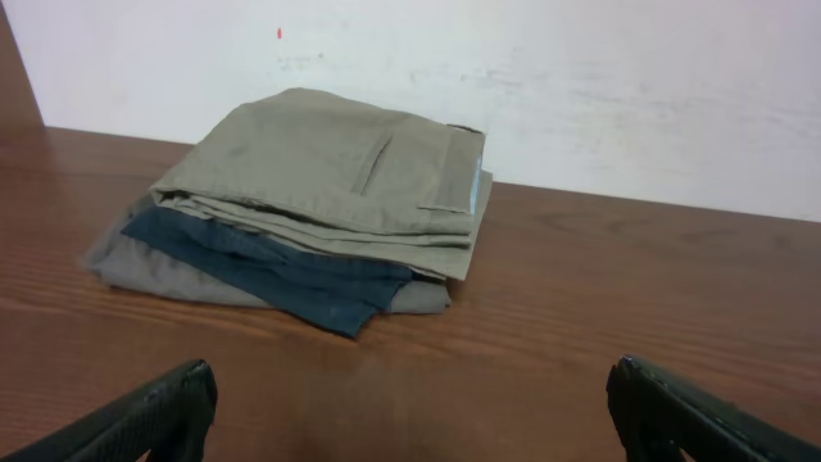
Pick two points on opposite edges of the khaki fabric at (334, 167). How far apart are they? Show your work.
Physical span ≈ 26.9 cm
Edges: (194, 149), (472, 185)
Span in the image = √((472 - 194)² + (185 - 149)²) = 280 px
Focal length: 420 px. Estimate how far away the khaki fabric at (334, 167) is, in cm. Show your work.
Depth = focal length · physical span / span in the image = 420 · 26.9 / 280 = 40.4 cm
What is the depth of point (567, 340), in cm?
35.3
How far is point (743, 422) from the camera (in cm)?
6.6
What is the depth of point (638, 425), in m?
0.082
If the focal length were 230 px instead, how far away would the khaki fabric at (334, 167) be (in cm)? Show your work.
Depth = focal length · physical span / span in the image = 230 · 26.9 / 280 = 22.1 cm
